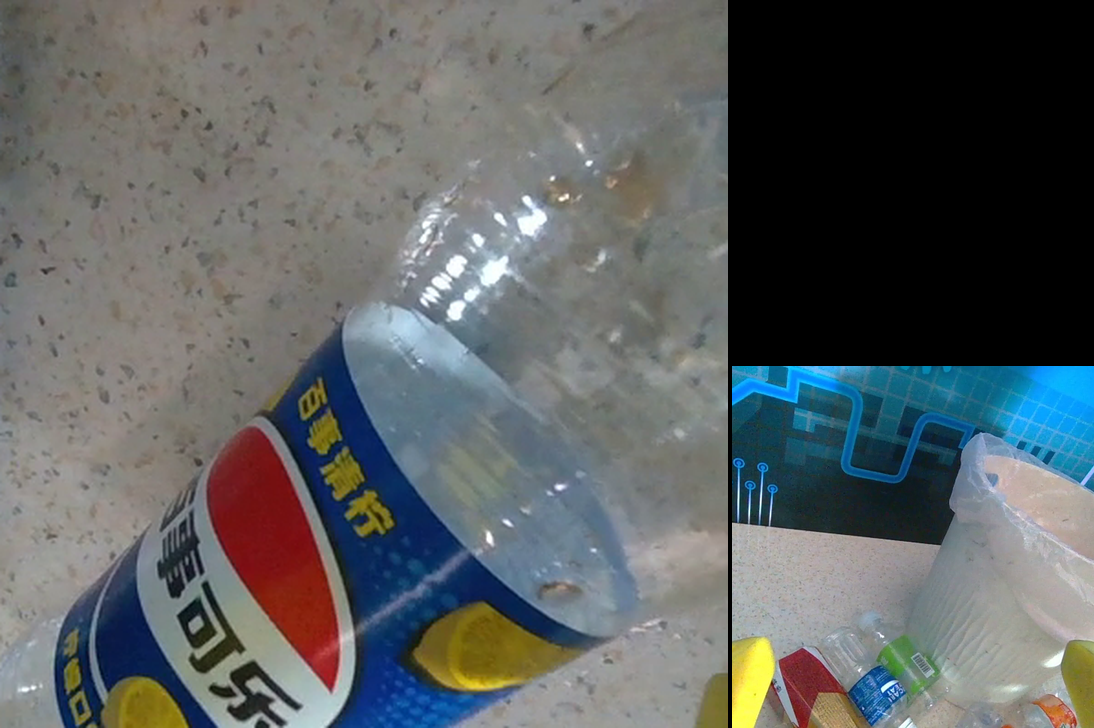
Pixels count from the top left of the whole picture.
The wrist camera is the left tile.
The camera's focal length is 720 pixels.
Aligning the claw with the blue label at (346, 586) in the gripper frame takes 0.0 inches right and 0.8 inches up.
